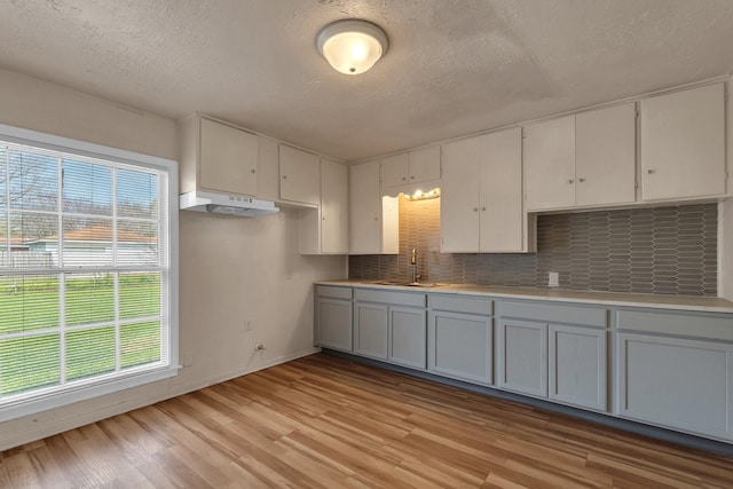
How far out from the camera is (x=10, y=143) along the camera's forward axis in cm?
233

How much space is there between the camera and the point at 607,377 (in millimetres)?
2529

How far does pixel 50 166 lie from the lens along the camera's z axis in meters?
2.51

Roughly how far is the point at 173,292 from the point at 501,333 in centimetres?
290

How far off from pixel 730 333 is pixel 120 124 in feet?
14.9

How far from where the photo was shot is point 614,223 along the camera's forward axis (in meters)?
3.03

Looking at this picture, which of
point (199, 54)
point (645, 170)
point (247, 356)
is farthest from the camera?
point (247, 356)

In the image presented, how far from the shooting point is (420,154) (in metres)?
3.85

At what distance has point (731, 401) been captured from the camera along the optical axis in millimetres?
2148

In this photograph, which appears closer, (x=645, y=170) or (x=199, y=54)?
(x=199, y=54)

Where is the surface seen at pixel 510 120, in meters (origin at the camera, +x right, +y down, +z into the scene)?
(1.29, -1.11, 3.13)

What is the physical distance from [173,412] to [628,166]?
4.07 metres

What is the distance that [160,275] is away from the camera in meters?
3.09

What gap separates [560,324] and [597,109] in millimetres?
1744

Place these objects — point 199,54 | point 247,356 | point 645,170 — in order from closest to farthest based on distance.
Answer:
1. point 199,54
2. point 645,170
3. point 247,356

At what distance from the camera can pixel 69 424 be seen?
251 centimetres

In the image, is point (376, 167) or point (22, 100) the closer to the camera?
point (22, 100)

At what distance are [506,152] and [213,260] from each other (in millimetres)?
2994

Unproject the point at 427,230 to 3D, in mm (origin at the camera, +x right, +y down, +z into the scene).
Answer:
(738, -166, 4188)

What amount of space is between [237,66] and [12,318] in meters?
2.27

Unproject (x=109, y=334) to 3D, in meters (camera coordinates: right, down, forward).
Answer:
(-2.06, 0.72, 2.78)

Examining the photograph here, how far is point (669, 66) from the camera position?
2.22 metres
